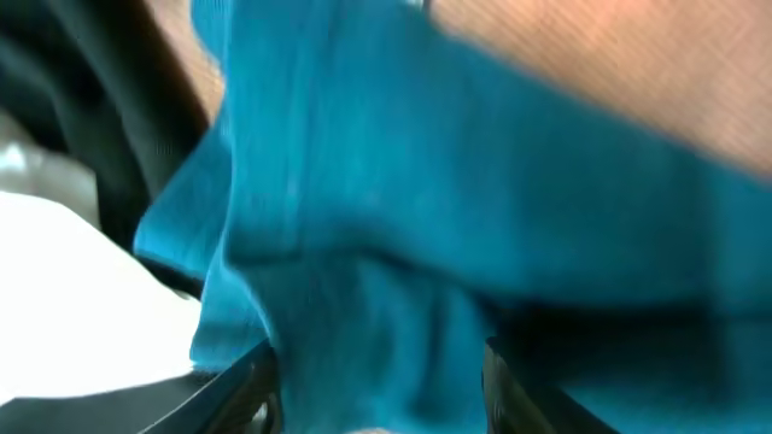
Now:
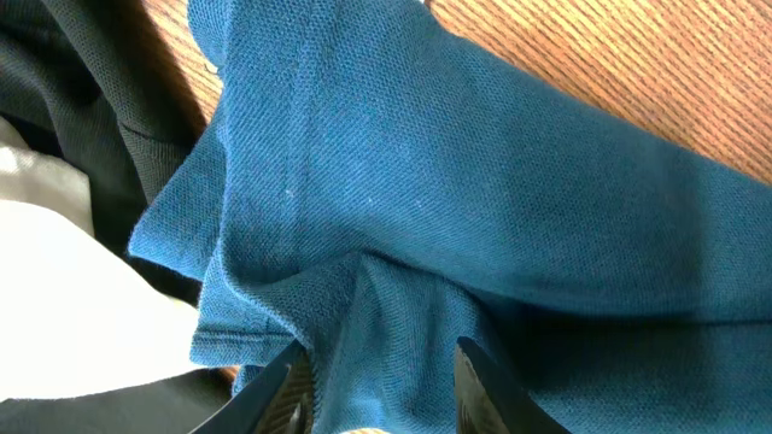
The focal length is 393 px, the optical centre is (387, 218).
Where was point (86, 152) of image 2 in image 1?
[92, 149]
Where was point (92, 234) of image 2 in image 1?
[98, 228]
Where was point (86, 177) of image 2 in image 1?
[93, 174]
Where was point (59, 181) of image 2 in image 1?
[67, 178]
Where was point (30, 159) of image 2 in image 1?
[39, 157]
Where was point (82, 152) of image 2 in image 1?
[89, 149]
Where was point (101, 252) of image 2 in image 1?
[108, 246]
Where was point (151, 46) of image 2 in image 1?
[156, 47]
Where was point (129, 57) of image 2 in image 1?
[135, 58]
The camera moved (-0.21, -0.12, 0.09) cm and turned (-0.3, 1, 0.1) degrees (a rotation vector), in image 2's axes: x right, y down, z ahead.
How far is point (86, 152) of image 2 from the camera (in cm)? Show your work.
In image 1: (92, 149)
Lens distortion: small
Corrected for the turn = (92, 149) rotated by (0.3, -1, -0.1) degrees = (81, 146)
Parallax in y = 146 − 152 = -6 px, too small to triangulate
Depth by eye ≈ 13.1 cm
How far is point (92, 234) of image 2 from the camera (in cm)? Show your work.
In image 1: (98, 228)
Lens distortion: small
Corrected for the turn = (98, 228) rotated by (0.3, -1, -0.1) degrees = (87, 227)
Parallax in y = 227 − 234 = -7 px, too small to triangulate
Depth by eye ≈ 13.6 cm
